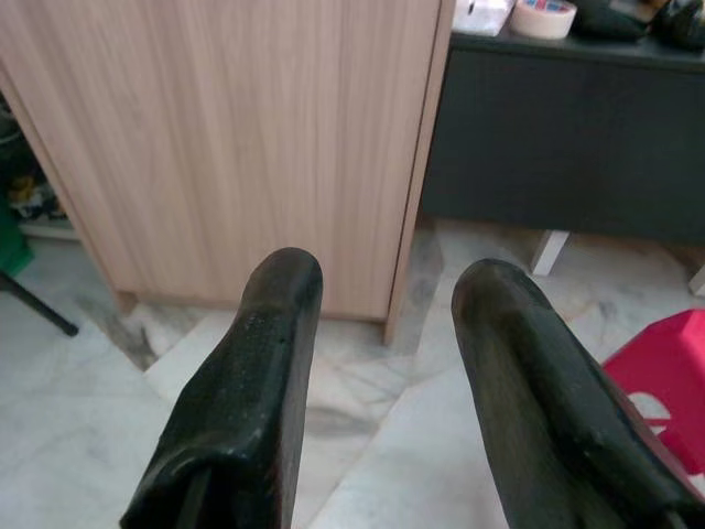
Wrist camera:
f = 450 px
**At what distance from the camera does the spot at (183, 311) appear in m? Round it.**
Approx. 0.95 meters

**I'd like the distance from the camera to the spot at (315, 78). (in m) Round it.**
Approx. 0.54 meters

**Give me the depth of the spot at (266, 138). (in m) Round it.**
Approx. 0.61 meters

**Along the viewing direction, how far away is the spot at (604, 299) in m? Round it.**
Approx. 1.06 meters

**Could you tell me how far apart the spot at (183, 311) and the spot at (338, 223) really are in m? Round it.**
Approx. 0.45 meters

